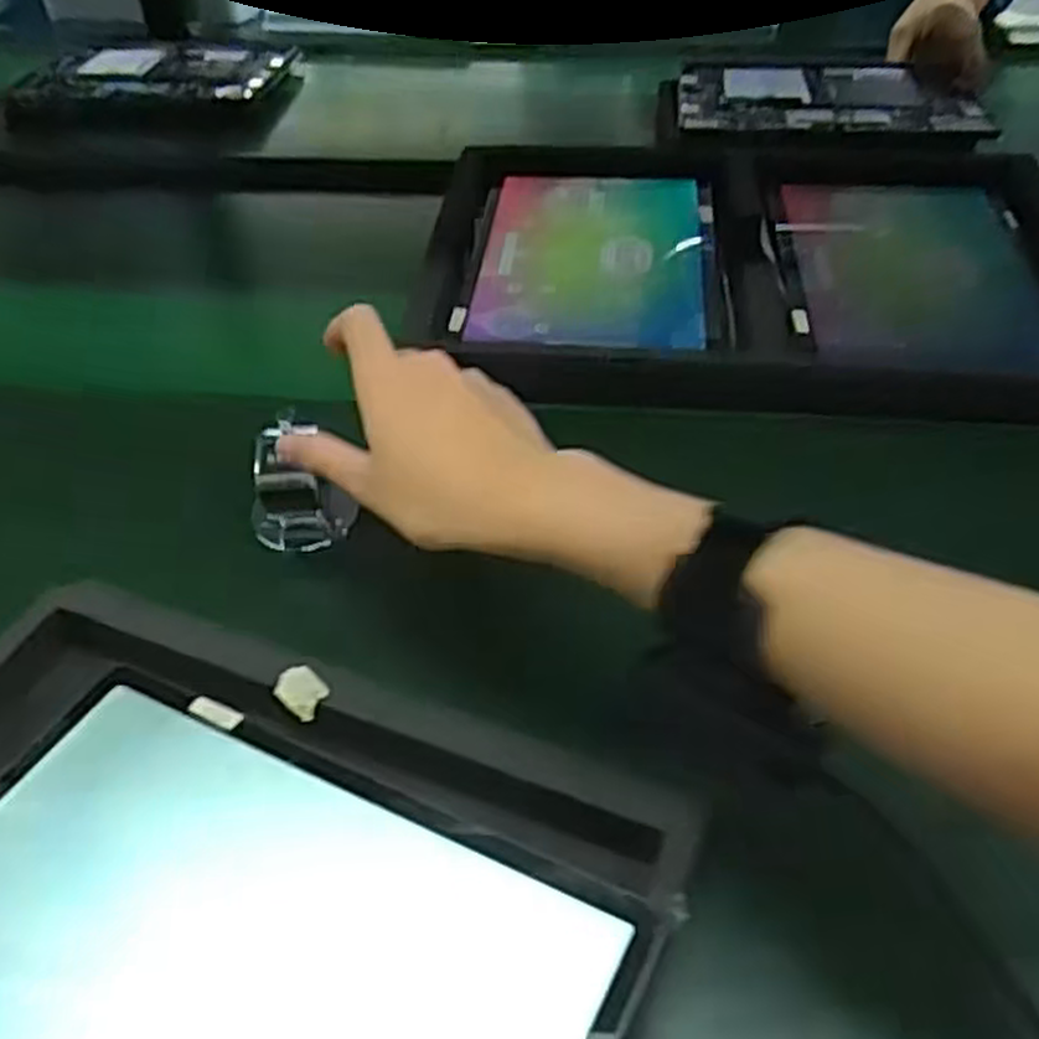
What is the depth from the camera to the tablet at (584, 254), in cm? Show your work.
Edge pixels: (467, 265), (715, 271)
Actual size across the line of sight: about 17.6 cm
Apparent size = sqrt((715 - 467)^2 + (271 - 265)^2) = 248 px
Focal length: about 950 px
Distance from the camera = focal length * actual size / apparent size = 950 * 17.6 / 248 = 67.4 cm
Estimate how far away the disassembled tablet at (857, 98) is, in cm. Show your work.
Edge pixels: (676, 98), (980, 104)
Actual size across the line of sight: about 28.3 cm
Apparent size = sqrt((980 - 676)^2 + (104 - 98)^2) = 304 px
Distance from the camera = focal length * actual size / apparent size = 950 * 28.3 / 304 = 88.4 cm
